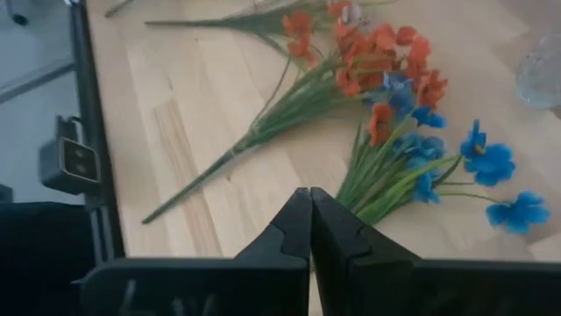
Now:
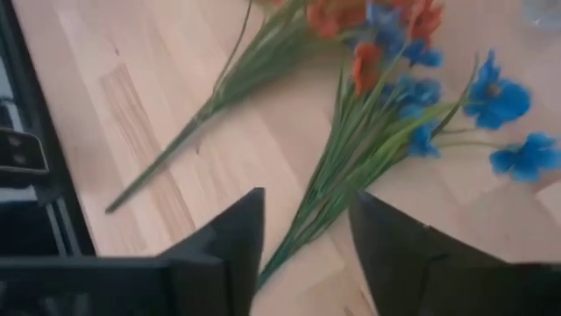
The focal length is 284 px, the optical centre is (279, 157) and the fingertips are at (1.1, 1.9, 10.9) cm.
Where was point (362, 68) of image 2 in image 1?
[377, 123]
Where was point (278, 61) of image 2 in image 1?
[307, 111]
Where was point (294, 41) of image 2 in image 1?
[323, 96]
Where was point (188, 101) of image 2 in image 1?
[226, 135]
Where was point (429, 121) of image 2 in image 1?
[432, 172]
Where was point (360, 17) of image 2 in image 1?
[379, 83]
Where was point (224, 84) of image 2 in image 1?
[259, 125]
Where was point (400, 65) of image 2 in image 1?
[409, 124]
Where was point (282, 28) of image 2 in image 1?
[313, 84]
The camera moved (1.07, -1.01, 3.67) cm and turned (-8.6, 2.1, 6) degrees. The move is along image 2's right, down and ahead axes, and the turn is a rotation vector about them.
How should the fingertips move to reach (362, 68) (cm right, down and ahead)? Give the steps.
Same point in image 1: (377, 123)
Lens distortion: small
Corrected for the turn = (377, 123) rotated by (8.6, -2.1, -6) degrees = (362, 69)
Disparity in y = 69 − 68 = 1 px, too small to triangulate
Depth ≈ 19.9 cm
Right of the camera = (x − centre x) × depth / focal length = (362 − 279) × 19.9 / 284 = 5.8 cm
Down from the camera = (y − centre y) × depth / focal length = (68 − 157) × 19.9 / 284 = -6.2 cm
Offset = (right, down, depth) − fingertips = (5.8, -6.2, 19.9) − (1.1, 1.9, 10.9) = (4.7, -8.1, 9.0) cm
If I closed now, would that point be between the fingertips? no
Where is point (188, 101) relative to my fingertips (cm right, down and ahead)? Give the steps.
Same point in image 1: (226, 135)
Lens distortion: small
Corrected for the turn = (226, 135) rotated by (8.6, -2.1, -6) degrees = (210, 97)
Disparity in x = 210 − 188 = 22 px
Pixels from centre = 210 − 279 = -69 px
Depth = (focal length × move right − pixels from centre × move ahead) / disparity = (284 × 1.07 − (-69) × 3.67) / 22 = (303.88 − (-253.23)) / 22 = 557.11 / 22 = 25.3 cm
Right of the camera = (x − centre x) × depth / focal length = (188 − 279) × 25.3 / 284 = -8.1 cm
Down from the camera = (y − centre y) × depth / focal length = (101 − 157) × 25.3 / 284 = -5.0 cm
Offset = (right, down, depth) − fingertips = (-8.1, -5.0, 25.3) − (1.1, 1.9, 10.9) = (-9.2, -6.9, 14.4) cm
If I closed now, would that point be between the fingertips? no
